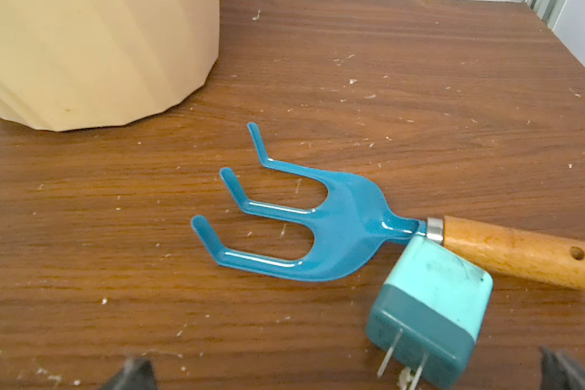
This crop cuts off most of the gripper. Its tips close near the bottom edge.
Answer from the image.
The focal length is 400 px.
| the teal plug at pixel <426, 314> from gripper fingertips (cm) | 7 |
